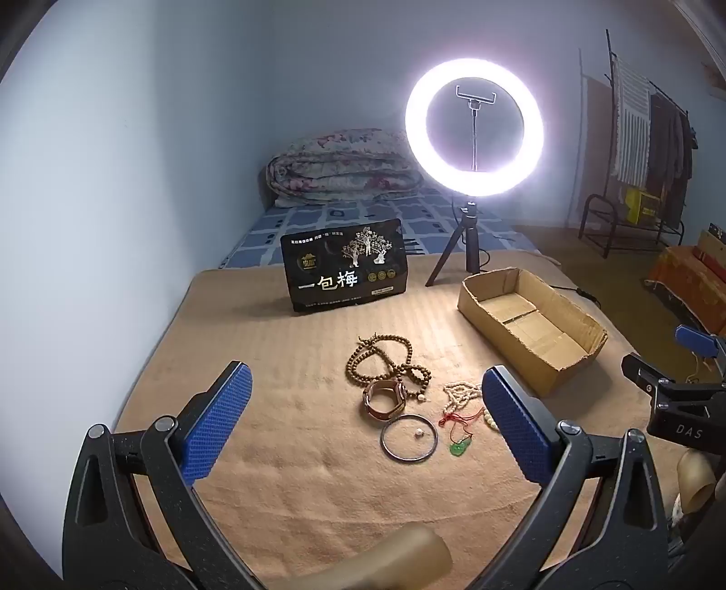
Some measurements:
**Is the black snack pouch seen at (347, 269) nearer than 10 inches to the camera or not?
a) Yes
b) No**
b) No

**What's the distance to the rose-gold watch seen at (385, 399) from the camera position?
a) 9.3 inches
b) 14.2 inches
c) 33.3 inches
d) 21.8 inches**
b) 14.2 inches

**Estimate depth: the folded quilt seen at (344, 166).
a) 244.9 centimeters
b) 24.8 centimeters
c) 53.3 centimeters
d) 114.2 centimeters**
d) 114.2 centimeters

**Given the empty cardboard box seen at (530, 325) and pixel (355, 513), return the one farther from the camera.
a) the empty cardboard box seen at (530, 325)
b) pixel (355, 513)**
a) the empty cardboard box seen at (530, 325)

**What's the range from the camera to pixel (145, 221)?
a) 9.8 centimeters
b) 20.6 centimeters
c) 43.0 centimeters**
c) 43.0 centimeters

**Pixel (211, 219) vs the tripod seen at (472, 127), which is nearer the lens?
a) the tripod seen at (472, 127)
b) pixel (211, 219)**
a) the tripod seen at (472, 127)

